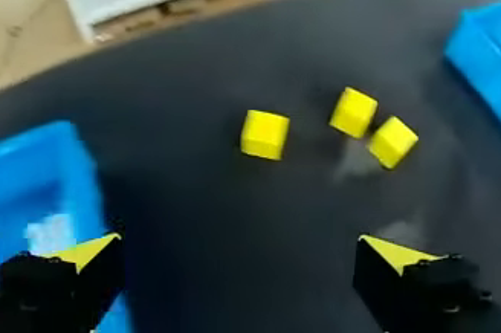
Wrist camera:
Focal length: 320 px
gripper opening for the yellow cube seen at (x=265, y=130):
37 mm
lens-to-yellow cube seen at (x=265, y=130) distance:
277 mm
